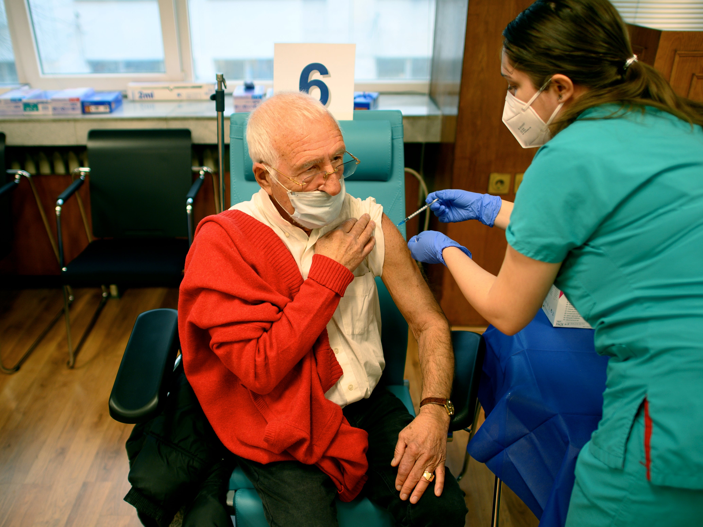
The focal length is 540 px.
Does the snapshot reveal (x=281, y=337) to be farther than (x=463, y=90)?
No

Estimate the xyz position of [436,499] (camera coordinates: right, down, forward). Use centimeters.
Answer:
(19, 53, 120)

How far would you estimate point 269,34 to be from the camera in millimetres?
2985

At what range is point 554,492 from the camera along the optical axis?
107 cm

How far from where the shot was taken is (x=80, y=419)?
2154 mm

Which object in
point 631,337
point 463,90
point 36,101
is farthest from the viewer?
point 36,101

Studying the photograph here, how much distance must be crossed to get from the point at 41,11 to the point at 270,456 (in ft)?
9.44

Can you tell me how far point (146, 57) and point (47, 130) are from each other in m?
0.72

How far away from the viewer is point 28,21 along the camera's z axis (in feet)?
9.58

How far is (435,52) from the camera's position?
111 inches

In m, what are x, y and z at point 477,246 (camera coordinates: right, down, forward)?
(0.60, -0.08, 2.53)

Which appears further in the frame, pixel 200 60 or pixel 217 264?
pixel 200 60

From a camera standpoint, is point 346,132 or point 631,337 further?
point 346,132

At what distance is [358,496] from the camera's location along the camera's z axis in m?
1.26

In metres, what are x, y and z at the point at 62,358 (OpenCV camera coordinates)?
(-1.34, 0.44, 2.52)

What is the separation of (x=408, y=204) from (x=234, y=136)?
57.5 inches

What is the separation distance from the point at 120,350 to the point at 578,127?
91.4 inches

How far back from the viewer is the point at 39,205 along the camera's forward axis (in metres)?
2.80

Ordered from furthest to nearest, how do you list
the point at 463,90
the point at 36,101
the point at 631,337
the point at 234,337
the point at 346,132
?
the point at 36,101 > the point at 463,90 > the point at 346,132 > the point at 234,337 > the point at 631,337

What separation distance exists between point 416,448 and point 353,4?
247cm

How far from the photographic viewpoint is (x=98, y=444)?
203 centimetres

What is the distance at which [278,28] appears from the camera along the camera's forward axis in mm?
2964

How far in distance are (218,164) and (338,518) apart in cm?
168
